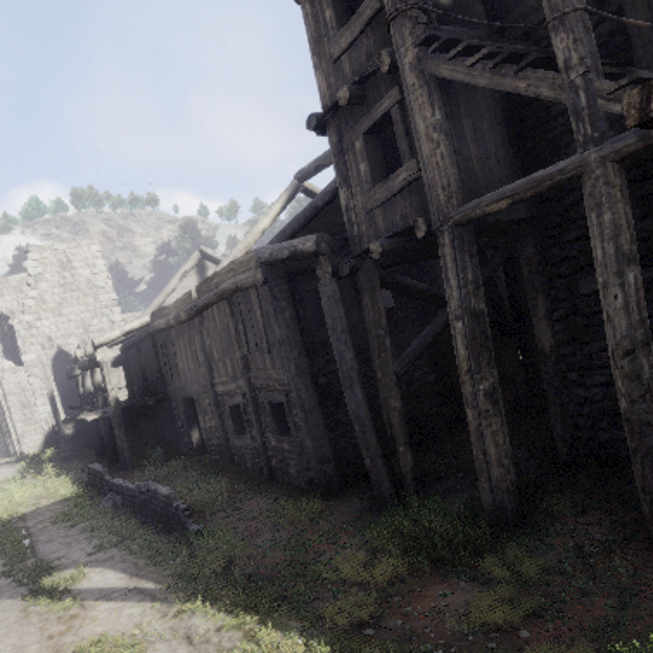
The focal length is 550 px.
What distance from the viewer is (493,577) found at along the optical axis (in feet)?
23.8

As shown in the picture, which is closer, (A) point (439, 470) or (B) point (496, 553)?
(B) point (496, 553)

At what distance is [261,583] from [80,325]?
25774mm

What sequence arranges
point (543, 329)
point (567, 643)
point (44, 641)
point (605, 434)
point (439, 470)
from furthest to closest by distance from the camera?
1. point (439, 470)
2. point (543, 329)
3. point (605, 434)
4. point (44, 641)
5. point (567, 643)

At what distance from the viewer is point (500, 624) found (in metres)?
6.27

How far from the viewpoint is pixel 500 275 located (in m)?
17.6

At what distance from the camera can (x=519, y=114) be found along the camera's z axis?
1069 centimetres

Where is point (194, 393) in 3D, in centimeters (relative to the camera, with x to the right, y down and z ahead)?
(-454, 231, 1820)

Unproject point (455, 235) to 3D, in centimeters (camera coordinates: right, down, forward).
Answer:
(193, -134, 918)

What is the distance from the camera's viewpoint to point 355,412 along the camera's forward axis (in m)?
11.1

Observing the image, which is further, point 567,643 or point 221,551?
point 221,551

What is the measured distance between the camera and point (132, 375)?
962 inches

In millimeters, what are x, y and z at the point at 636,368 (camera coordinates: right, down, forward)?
(3770, 588, 7334)

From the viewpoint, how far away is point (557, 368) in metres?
10.6

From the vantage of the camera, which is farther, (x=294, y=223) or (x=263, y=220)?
(x=263, y=220)

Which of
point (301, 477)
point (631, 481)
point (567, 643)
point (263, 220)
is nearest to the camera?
point (567, 643)

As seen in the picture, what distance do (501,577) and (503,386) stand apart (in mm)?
9854

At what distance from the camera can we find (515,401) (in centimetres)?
1379

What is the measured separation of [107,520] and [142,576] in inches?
189

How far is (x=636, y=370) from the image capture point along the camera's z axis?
7336 millimetres

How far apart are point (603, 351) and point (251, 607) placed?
7.14 meters

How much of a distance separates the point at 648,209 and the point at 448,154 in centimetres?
307

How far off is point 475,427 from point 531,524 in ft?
5.62
